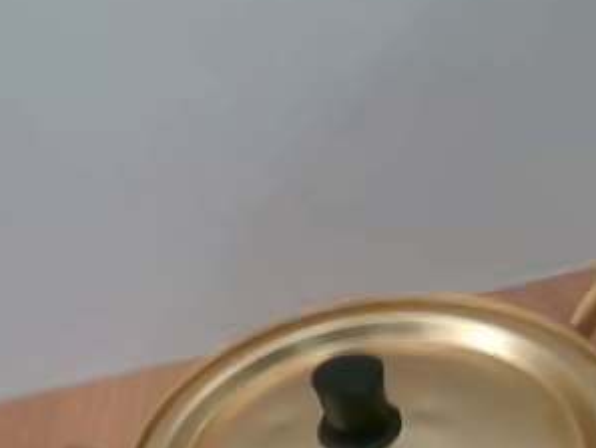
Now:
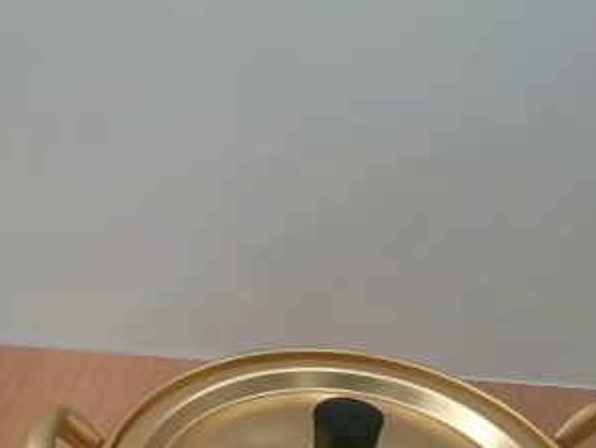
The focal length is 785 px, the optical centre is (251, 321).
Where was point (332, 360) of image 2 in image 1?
[326, 319]
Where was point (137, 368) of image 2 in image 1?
[156, 380]
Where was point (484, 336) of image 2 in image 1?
[487, 242]
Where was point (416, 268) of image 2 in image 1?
[396, 196]
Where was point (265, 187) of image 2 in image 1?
[221, 165]
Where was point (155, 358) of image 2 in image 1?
[171, 364]
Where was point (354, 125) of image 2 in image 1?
[286, 75]
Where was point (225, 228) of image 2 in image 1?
[195, 217]
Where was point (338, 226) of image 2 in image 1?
[304, 179]
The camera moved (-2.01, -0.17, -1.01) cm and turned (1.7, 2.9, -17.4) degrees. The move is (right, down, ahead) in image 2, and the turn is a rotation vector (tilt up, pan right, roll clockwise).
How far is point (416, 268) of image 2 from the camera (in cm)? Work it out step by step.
Match in image 1: (396, 196)
Lens distortion: small
With the camera's turn undone = (396, 196) rotated by (-1.7, -2.9, 17.4) degrees = (382, 263)
Shift in x = 382 − 416 = -34 px
Pixels from centre = 382 − 251 = 131 px
Depth = (focal length × move right − pixels from centre × move ahead) ÷ shift = (785 × (-2.01) − 131 × (-1.01)) ÷ (-34) = (-1577.85 − (-132.31)) ÷ (-34) = -1445.54 ÷ (-34) = 42.5 cm
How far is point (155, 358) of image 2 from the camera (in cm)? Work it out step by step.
Match in image 1: (171, 364)
Lens distortion: small
With the camera's turn undone = (171, 364) rotated by (-1.7, -2.9, 17.4) degrees = (118, 355)
Shift in x = 118 − 155 = -37 px
Pixels from centre = 118 − 251 = -133 px
Depth = (focal length × move right − pixels from centre × move ahead) ÷ shift = (785 × (-2.01) − (-133) × (-1.01)) ÷ (-37) = (-1577.85 − 134.33) ÷ (-37) = -1712.18 ÷ (-37) = 46.3 cm
